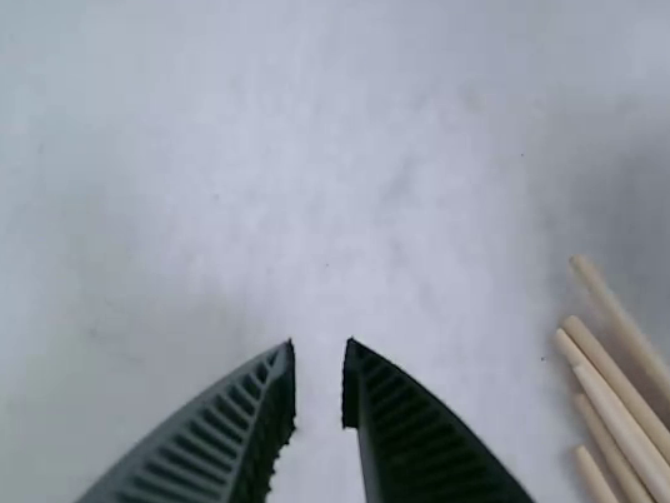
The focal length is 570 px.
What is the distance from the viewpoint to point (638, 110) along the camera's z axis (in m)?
0.182

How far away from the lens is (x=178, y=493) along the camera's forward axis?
85 millimetres

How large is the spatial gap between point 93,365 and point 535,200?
147mm

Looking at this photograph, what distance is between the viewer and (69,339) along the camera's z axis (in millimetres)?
179

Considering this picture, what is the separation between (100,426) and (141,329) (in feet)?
0.102

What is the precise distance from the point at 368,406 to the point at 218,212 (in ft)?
0.322

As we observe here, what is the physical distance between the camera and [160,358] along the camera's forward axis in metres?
0.175

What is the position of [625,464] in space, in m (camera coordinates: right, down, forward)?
(0.078, 0.057, 0.156)

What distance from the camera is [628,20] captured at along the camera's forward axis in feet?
0.620

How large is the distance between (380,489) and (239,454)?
2.4 cm

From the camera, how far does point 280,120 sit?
19.0 cm

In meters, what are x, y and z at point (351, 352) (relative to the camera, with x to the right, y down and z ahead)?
(0.004, 0.022, 0.127)

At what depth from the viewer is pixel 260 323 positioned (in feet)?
0.576

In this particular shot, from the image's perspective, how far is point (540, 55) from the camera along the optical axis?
189 mm

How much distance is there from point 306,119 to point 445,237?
6.0 centimetres

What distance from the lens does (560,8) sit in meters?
0.192

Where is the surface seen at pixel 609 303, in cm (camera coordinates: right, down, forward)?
(7.8, 1.5, 16.7)
